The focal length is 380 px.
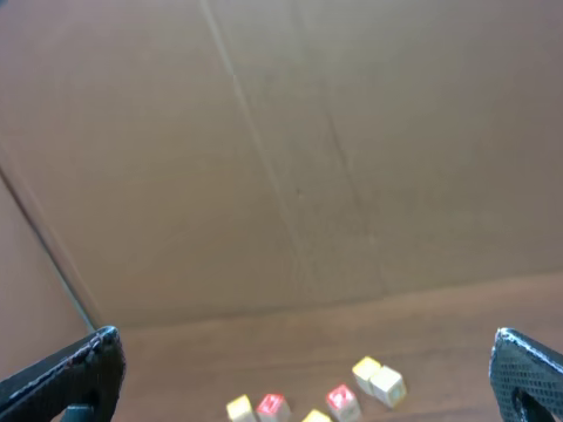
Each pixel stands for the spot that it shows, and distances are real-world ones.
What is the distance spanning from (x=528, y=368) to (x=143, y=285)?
3.162 ft

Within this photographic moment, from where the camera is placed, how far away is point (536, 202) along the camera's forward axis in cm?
55.3

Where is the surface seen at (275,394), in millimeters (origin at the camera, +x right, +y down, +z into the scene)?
(-9, 276, 573)

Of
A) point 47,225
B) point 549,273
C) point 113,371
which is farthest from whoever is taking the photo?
point 47,225

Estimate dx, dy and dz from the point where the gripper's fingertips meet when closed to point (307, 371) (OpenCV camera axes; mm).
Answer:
(36, 215, 497)

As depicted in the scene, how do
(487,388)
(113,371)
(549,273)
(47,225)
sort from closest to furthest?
(113,371)
(487,388)
(549,273)
(47,225)

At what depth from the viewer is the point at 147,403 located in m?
0.671

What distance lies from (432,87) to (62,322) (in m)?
1.069

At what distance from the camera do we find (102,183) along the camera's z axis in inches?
34.17

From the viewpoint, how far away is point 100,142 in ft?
2.703

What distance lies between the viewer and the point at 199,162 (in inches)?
29.48

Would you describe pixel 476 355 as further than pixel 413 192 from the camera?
No

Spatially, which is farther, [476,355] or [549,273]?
[549,273]

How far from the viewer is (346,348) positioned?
1.990 ft

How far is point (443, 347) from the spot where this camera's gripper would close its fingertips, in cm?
51.1

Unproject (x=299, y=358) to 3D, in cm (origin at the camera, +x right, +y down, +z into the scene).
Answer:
(3.1, 24.4, 63.1)

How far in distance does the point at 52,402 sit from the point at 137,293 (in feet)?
3.163

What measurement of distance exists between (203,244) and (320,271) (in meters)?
0.261

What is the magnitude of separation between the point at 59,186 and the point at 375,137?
75.0 centimetres

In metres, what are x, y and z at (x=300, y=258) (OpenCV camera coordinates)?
(0.039, 0.092, 0.744)

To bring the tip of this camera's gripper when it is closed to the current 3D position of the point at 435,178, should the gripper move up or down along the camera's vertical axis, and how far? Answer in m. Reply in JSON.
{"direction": "up", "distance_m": 0.086}

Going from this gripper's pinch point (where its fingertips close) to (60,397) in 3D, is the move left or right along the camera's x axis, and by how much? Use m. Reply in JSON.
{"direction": "left", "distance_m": 0.048}

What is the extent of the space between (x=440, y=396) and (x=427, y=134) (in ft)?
1.215

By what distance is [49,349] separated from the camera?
1.017 meters

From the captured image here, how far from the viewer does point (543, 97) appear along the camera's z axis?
0.503m

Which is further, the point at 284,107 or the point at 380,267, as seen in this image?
the point at 380,267

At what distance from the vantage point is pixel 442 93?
0.548m
